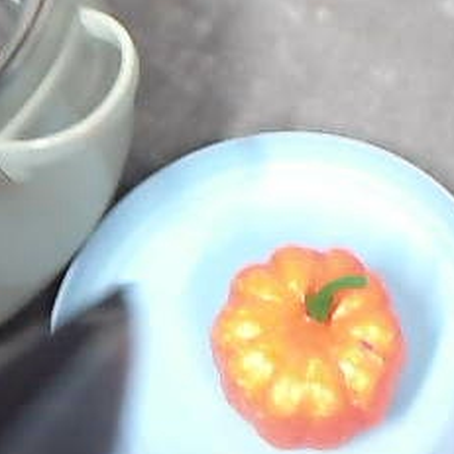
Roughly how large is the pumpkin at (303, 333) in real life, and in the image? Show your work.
Physical size ~ 7.9 cm
Edges: (276, 250), (341, 444)
Apparent size = sqrt((341 - 276)**2 + (444 - 250)**2) = 205 px
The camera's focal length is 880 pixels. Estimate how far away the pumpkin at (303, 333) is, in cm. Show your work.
Depth = focal length * physical size / apparent size = 880 * 7.9 / 205 = 33.9 cm
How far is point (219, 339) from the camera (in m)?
0.347
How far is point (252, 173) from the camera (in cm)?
43.6
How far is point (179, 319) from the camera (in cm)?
40.7
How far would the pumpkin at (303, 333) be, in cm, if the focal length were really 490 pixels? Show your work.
Depth = focal length * physical size / apparent size = 490 * 7.9 / 205 = 18.9 cm
